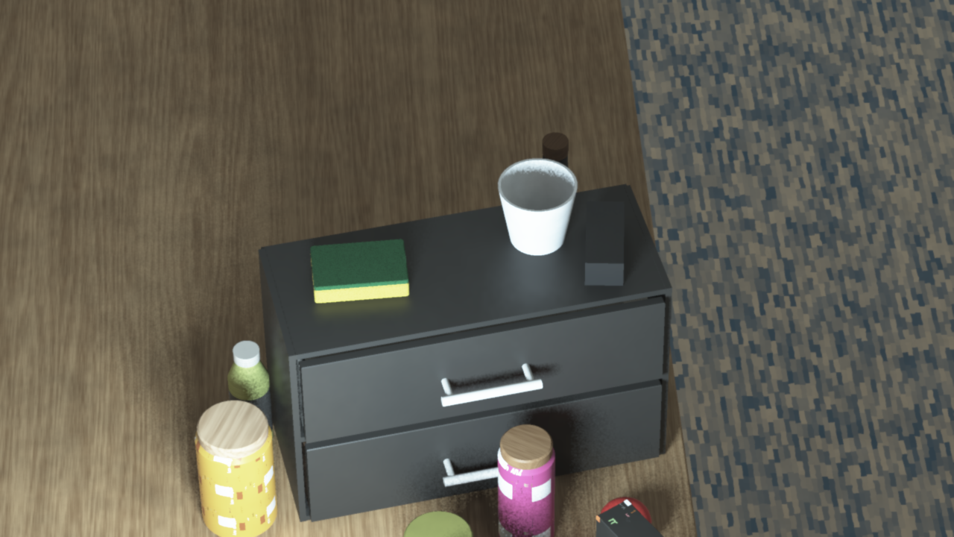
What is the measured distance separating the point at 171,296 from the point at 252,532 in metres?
0.413

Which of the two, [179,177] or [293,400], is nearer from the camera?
[293,400]

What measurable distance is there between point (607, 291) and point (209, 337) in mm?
574

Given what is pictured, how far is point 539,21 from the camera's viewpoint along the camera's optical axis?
4483mm

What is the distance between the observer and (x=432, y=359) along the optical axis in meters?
3.703

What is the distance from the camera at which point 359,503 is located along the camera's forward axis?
12.579 ft

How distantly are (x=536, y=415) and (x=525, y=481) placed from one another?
108 mm

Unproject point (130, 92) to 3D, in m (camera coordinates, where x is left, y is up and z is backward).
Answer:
(0.448, 0.228, -4.389)

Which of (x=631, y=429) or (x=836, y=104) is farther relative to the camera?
(x=836, y=104)

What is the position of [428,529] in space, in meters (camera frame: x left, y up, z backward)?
(0.053, -0.282, -3.656)

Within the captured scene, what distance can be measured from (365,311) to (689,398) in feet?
5.157

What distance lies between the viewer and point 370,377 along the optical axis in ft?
12.133

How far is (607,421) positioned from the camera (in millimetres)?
3840

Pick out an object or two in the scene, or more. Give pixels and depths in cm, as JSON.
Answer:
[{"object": "jar", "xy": [526, 482], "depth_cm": 372.4}]

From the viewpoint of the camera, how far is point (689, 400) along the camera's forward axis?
5.208 metres

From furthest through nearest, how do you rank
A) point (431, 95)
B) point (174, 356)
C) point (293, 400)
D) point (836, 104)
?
point (836, 104), point (431, 95), point (174, 356), point (293, 400)

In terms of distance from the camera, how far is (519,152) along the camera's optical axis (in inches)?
169.16

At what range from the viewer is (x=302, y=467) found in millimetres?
3787
